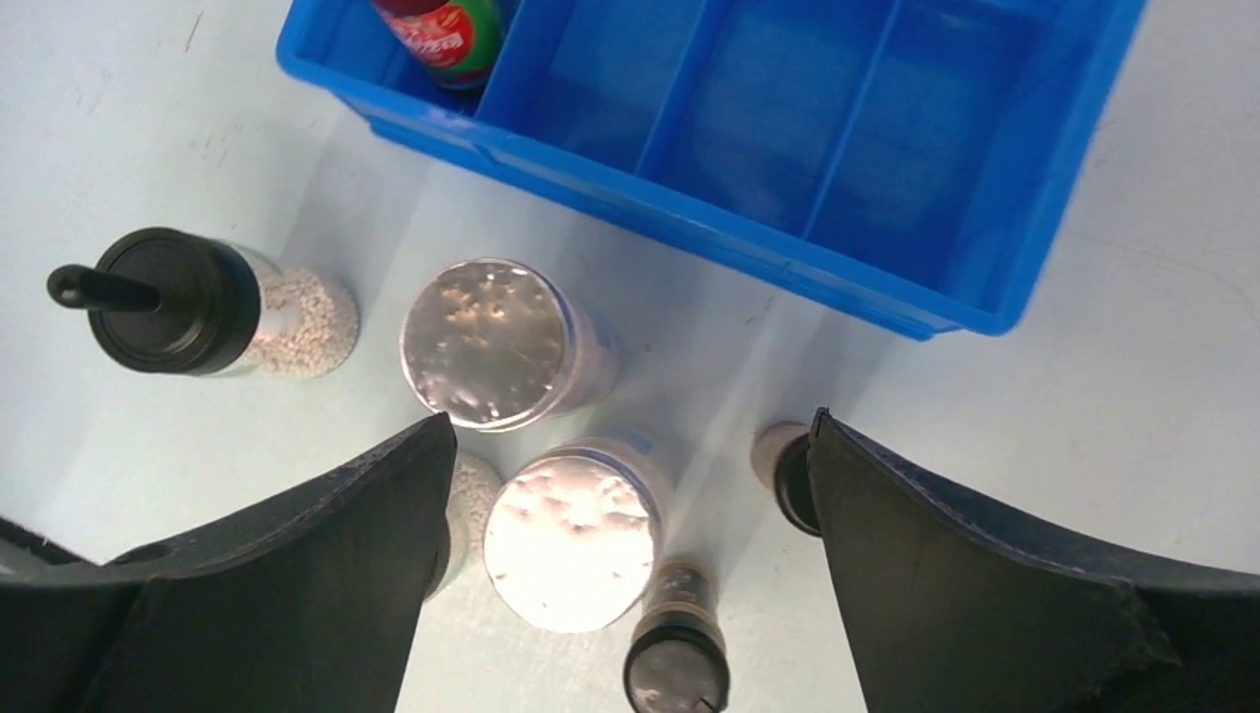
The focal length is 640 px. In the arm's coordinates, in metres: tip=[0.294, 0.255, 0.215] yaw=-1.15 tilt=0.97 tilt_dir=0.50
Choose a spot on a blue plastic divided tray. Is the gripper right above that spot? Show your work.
Blue plastic divided tray: pixel (886, 129)
Going straight down, the gripper lands at: (669, 414)
Gap right in the image ≈ 0.119 m
Gap up in the image ≈ 0.155 m
Image right, in the arm's axes = (cos(yaw), sin(yaw)) = (cos(-1.15), sin(-1.15)) = (0.408, -0.913)
Image up, in the arm's axes = (-sin(yaw), cos(yaw)) = (0.913, 0.408)
Move = gap right × image right + gap up × image up = 0.119 × (0.408, -0.913) + 0.155 × (0.913, 0.408) = (0.190, -0.045) m
Goal = tip + move = (0.294, 0.255) + (0.190, -0.045) = (0.484, 0.210) m
Length of the move = √(0.190² + (-0.045)²) = 0.195 m
Lined up (within 0.02 m)? 0.195 ≥ 0.02, so no
